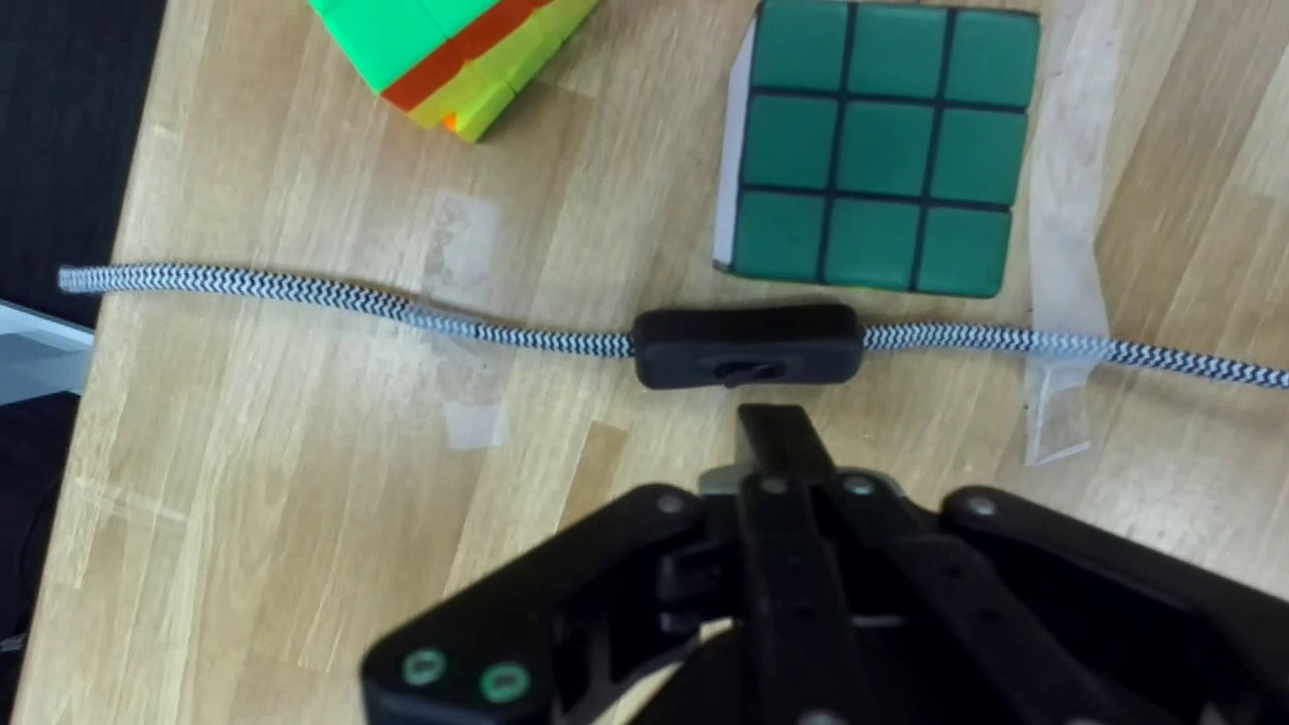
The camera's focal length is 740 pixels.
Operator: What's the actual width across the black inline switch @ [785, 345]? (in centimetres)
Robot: Approximately 1.9 centimetres.
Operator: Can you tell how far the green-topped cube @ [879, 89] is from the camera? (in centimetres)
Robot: It's 14.3 centimetres away.
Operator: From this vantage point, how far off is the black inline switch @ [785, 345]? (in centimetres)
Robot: Approximately 18.5 centimetres.
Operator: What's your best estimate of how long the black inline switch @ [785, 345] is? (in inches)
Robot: 2.3 inches, roughly.
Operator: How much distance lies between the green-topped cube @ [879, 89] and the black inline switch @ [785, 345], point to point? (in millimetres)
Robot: About 65 millimetres, straight-line.
